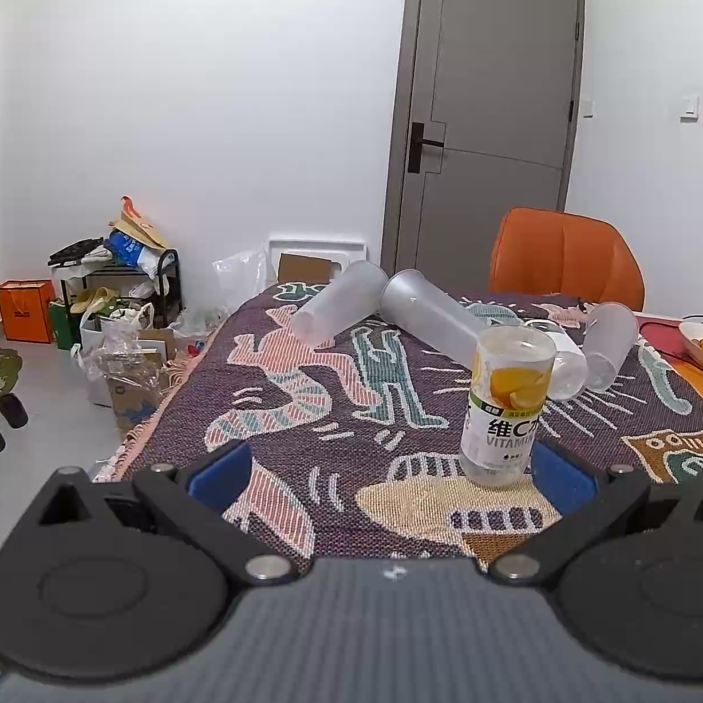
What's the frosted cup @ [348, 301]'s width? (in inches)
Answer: 2.5 inches
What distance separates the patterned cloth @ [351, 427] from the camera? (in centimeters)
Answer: 38.7 centimeters
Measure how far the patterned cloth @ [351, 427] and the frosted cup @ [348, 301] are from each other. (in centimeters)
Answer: 22.2 centimeters
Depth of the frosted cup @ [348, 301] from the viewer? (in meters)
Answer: 0.563 meters
